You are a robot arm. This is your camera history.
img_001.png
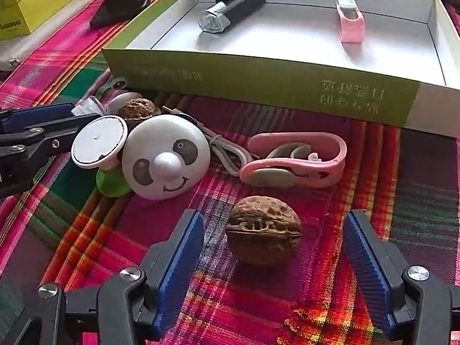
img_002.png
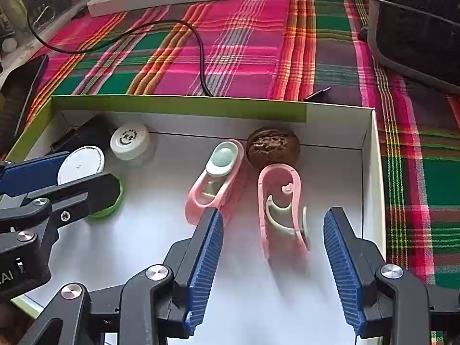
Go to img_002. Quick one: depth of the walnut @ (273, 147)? 15.7 cm
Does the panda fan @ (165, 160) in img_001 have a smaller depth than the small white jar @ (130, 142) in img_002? yes
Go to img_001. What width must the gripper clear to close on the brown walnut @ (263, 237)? 3.0 cm
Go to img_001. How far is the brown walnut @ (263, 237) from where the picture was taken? 10.8 cm
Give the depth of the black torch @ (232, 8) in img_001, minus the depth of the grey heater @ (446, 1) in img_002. 7.5 cm
